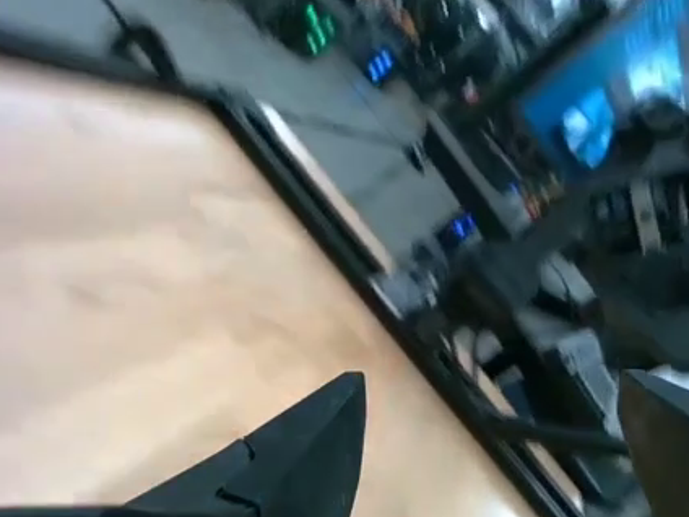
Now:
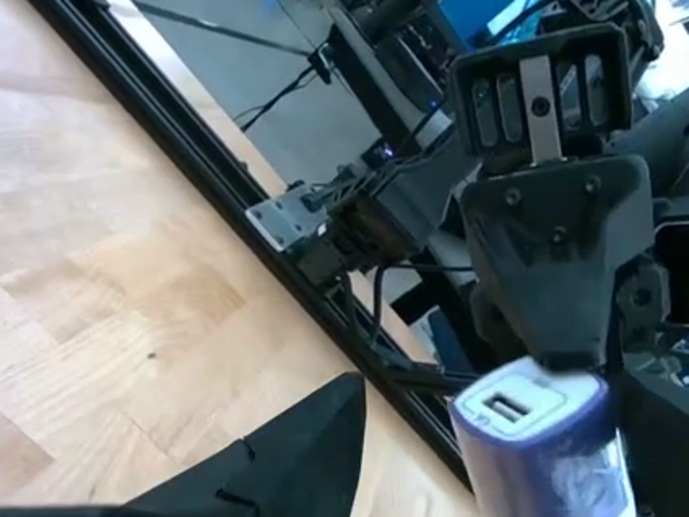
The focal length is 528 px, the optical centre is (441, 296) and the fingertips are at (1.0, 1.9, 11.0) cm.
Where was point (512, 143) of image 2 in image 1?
[624, 239]
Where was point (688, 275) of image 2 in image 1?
out of view
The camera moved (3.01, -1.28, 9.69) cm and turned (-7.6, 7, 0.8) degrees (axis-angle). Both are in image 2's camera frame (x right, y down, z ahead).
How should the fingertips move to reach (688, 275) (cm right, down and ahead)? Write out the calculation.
Same point in image 1: out of view, so can't triangulate
Depth ≈ 19.9 cm
Right of the camera = (x − centre x) × depth ÷ focal length = (688 − 441) × 19.9 ÷ 528 = 9.3 cm
Down from the camera = (y − centre y) × depth ÷ focal length = (275 − 296) × 19.9 ÷ 528 = -0.8 cm
From the fingertips = (right, down, depth) − fingertips = (9.3, -0.8, 19.9) − (1.0, 1.9, 11.0) = (8.3, -2.7, 8.9) cm
If I closed now, would that point be between the fingertips? no
